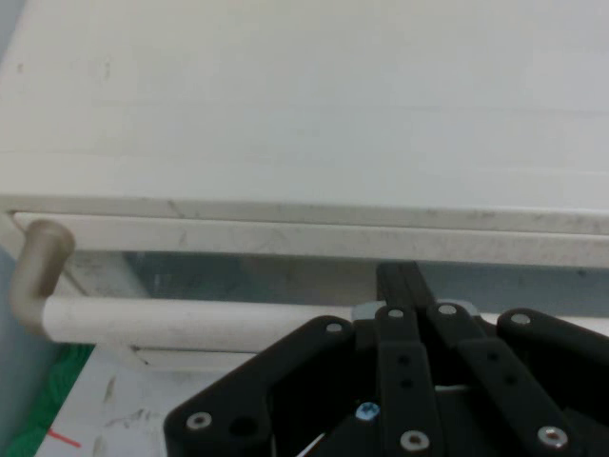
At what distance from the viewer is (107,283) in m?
0.348

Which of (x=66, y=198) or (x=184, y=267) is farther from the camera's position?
(x=184, y=267)

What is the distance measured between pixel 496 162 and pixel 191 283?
0.352 m

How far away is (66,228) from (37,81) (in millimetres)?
74

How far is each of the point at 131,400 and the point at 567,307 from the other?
41.6cm

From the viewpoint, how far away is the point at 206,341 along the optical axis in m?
0.249

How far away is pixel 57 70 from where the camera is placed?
0.286 meters

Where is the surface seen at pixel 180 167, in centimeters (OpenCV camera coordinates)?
(-5.6, -2.7, 25.9)

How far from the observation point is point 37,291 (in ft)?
0.824

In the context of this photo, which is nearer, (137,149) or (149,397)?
(137,149)

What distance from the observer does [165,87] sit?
281mm

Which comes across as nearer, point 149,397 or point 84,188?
point 84,188

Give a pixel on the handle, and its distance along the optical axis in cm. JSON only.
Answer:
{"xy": [172, 323], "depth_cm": 24.4}

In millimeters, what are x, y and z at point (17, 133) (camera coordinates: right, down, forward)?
(-132, -43, 268)

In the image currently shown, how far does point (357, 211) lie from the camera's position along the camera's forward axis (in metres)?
0.255

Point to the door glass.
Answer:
(239, 276)

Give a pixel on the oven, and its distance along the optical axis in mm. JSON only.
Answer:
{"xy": [304, 95], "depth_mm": 278}

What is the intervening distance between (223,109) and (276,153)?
0.121 ft

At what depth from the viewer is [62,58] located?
11.41 inches

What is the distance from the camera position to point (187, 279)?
54.1 cm
